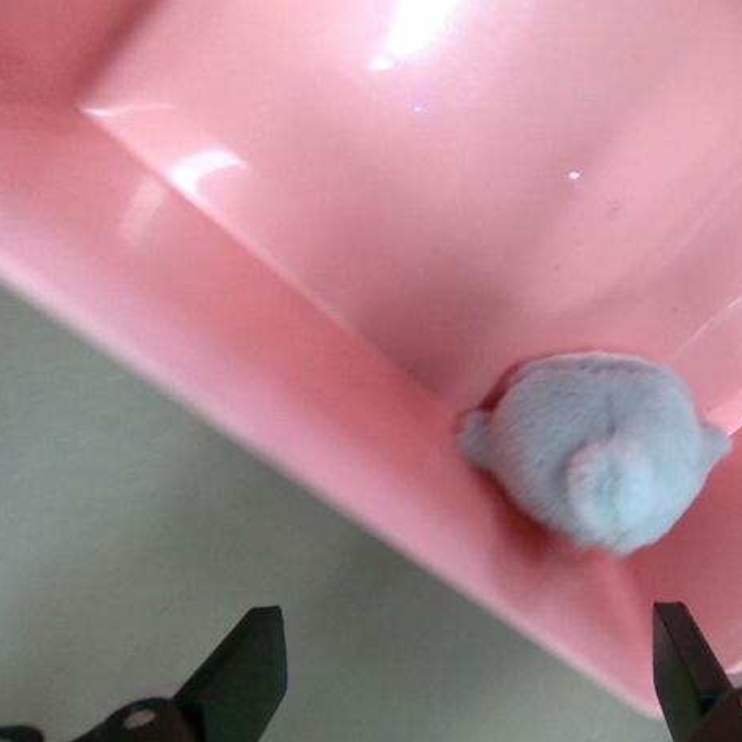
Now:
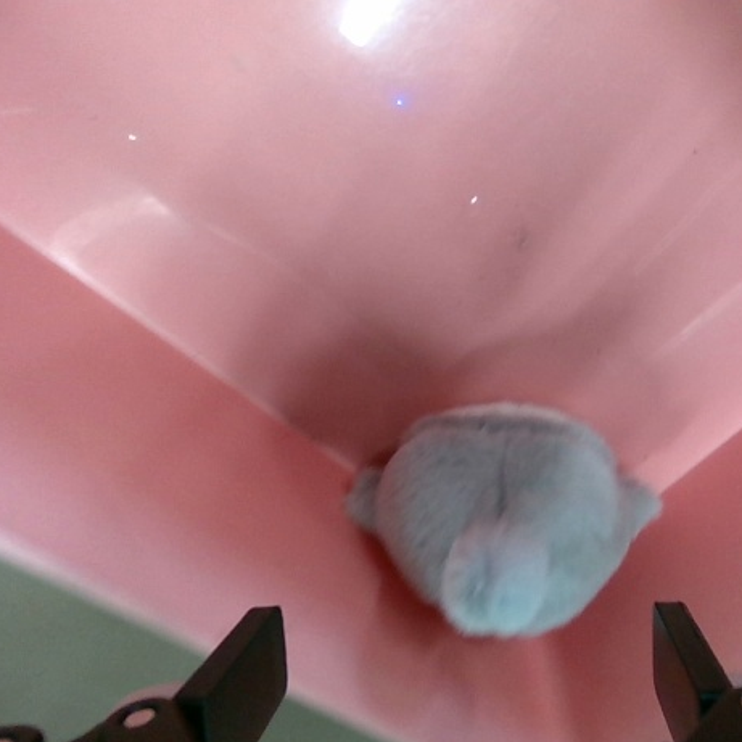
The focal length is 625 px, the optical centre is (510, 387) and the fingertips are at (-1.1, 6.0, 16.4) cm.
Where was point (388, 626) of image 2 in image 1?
[505, 542]
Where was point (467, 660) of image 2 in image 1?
[567, 577]
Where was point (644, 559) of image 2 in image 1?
[714, 493]
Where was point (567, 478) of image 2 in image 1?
[662, 408]
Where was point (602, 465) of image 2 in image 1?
[687, 402]
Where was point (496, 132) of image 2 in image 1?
[594, 117]
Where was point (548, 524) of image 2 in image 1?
[652, 443]
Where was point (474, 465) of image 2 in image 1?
[584, 397]
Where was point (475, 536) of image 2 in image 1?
[596, 448]
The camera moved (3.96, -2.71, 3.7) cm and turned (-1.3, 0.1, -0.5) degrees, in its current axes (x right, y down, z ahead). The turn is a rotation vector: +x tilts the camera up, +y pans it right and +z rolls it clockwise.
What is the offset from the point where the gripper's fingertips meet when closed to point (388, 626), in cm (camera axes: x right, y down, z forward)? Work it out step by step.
Same point in image 1: (505, 542)
Lens distortion: small
With the camera's turn undone = (505, 542) rotated by (1.3, -0.1, 0.5) degrees = (503, 527)
Parallax in x = 503 - 388 = 115 px
Pixels from centre = 503 - 510 = -7 px
Depth = (focal length * move right - pixels from centre * move ahead) / parallax = (625 * 3.96 - (-7) * 3.7) / 115 = (2475 - (-25.9)) / 115 = 2500.9 / 115 = 21.7 cm
Right of the camera = (x - centre x) * depth / focal length = (388 - 510) * 21.7 / 625 = -4.2 cm
Down from the camera = (y - centre y) * depth / focal length = (626 - 387) * 21.7 / 625 = 8.3 cm
From the fingertips = (right, down, depth) - fingertips = (-4.2, 8.3, 21.7) - (-1.1, 6.0, 16.4) = (-3.1, 2.3, 5.3) cm
Between the fingers? no
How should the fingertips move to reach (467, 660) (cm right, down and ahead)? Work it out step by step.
Same point in image 1: (567, 577)
Lens distortion: small
With the camera's turn undone = (567, 577) rotated by (1.3, -0.1, 0.5) degrees = (564, 562)
Parallax in y = 562 - 660 = -98 px
Pixels from centre = 562 - 387 = 175 px
Depth = (focal length * move down - pixels from centre * move ahead) / parallax = (625 * (-2.71) - 175 * 3.7) / (-98) = (-1693.75 - 647.5) / (-98) = -2341.25 / (-98) = 23.9 cm
Right of the camera = (x - centre x) * depth / focal length = (467 - 510) * 23.9 / 625 = -1.6 cm
Down from the camera = (y - centre y) * depth / focal length = (660 - 387) * 23.9 / 625 = 10.4 cm
From the fingertips = (right, down, depth) - fingertips = (-1.6, 10.4, 23.9) - (-1.1, 6.0, 16.4) = (-0.5, 4.4, 7.5) cm
Between the fingers? no
